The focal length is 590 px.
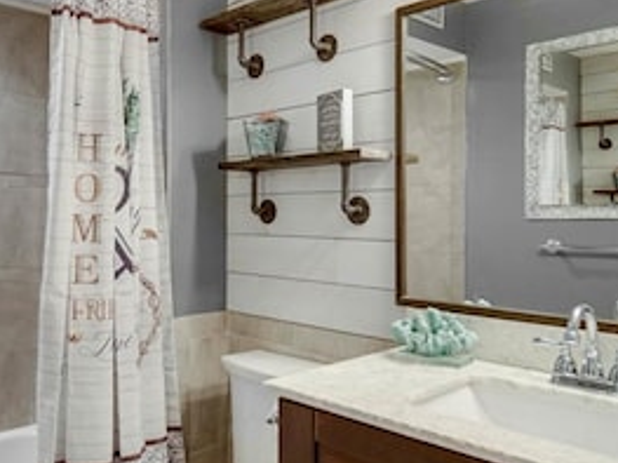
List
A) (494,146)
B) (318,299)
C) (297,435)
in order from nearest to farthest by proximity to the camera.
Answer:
(297,435) < (494,146) < (318,299)

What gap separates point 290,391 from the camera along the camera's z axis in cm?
129

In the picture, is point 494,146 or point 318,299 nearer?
point 494,146

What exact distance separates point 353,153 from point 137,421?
1.06m

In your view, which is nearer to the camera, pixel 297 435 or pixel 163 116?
pixel 297 435

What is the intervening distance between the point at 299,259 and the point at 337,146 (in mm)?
432

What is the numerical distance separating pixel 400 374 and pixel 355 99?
0.85 meters

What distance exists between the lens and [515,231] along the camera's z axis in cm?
158

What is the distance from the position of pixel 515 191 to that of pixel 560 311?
1.00 ft

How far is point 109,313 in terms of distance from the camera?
1750mm

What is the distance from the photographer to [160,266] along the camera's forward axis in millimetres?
1952

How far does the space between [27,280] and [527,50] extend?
6.92ft

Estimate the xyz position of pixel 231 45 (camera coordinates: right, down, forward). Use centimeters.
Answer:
(-31, -70, 220)

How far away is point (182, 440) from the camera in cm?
204

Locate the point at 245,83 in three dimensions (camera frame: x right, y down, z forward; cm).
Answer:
(-25, -55, 217)

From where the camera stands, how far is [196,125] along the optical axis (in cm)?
214

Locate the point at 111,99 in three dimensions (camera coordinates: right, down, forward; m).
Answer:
(-0.63, -0.41, 1.78)

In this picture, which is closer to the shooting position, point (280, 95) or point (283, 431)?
point (283, 431)

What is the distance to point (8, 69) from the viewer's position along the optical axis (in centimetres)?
238

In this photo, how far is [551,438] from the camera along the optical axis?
1379 millimetres

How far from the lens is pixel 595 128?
145 centimetres

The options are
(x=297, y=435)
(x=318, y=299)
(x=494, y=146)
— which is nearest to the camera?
(x=297, y=435)

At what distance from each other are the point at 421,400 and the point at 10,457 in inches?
74.7
